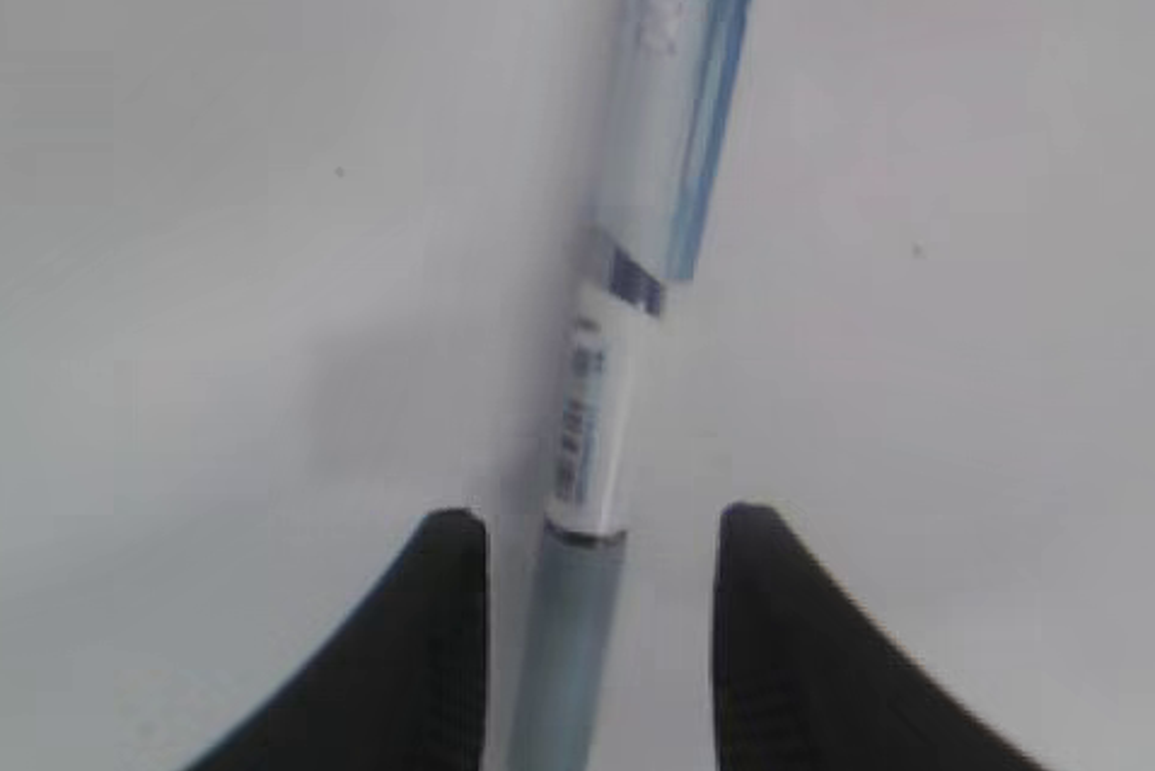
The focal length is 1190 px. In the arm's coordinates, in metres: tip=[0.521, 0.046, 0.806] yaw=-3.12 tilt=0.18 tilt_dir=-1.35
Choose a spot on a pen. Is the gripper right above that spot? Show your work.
Pen: at (602, 465)
Going straight down, the gripper lands at: (606, 468)
Offset right in the image ~ -0.001 m
Offset up in the image ~ 0.001 m
Image right, in the arm's axes = (cos(yaw), sin(yaw)) = (cos(-3.12), sin(-3.12)) = (-1.000, -0.022)
Image up, in the arm's axes = (-sin(yaw), cos(yaw)) = (0.022, -1.000)
Move = offset right * image right + offset up * image up = -0.001 * (-1.000, -0.022) + 0.001 * (0.022, -1.000) = (0.001, -0.001) m
New position = tip + move = (0.521, 0.046) + (0.001, -0.001) = (0.522, 0.045) m
Length of the move = sqrt(0.001**2 + (-0.001)**2) = 0.001 m
Lined up (within 0.02 m)? 0.001 < 0.02, so yes
